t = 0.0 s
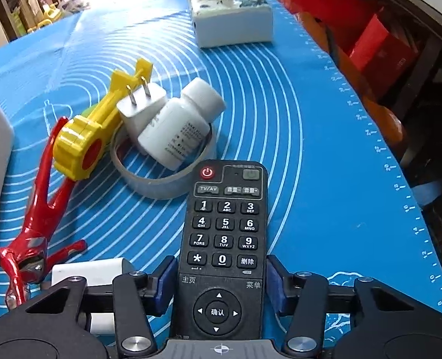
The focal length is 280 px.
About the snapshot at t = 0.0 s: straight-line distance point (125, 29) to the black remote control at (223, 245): 375 mm
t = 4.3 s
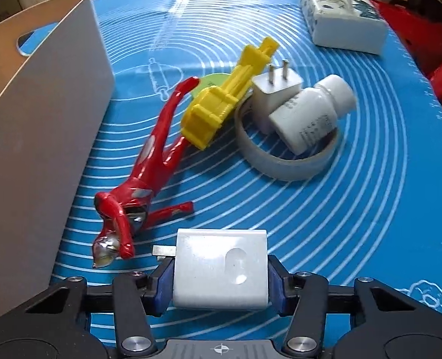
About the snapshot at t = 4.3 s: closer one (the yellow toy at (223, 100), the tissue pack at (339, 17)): the yellow toy
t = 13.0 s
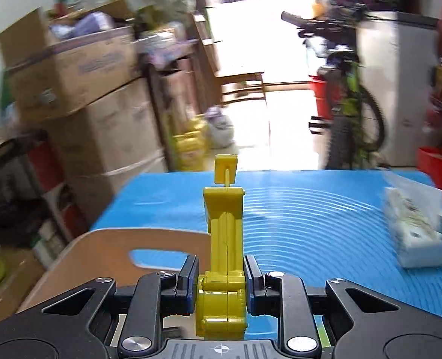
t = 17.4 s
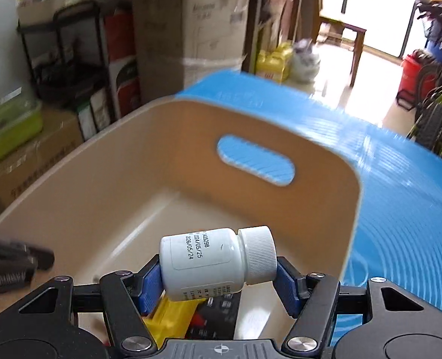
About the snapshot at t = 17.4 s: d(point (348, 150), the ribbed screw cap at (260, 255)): 359 mm
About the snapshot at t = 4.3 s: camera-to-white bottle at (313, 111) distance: 183 mm
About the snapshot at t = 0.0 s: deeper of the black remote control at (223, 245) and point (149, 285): the black remote control at (223, 245)
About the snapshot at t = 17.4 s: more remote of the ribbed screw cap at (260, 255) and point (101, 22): point (101, 22)
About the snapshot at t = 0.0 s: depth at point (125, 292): 81 mm
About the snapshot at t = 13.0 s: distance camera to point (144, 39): 1133 mm
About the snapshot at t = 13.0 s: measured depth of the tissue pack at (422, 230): 297 mm
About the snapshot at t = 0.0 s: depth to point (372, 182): 198 mm
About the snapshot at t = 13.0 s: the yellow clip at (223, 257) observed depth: 117 mm
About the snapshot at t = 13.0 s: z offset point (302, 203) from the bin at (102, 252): 163 mm
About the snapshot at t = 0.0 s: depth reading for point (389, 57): 602 mm
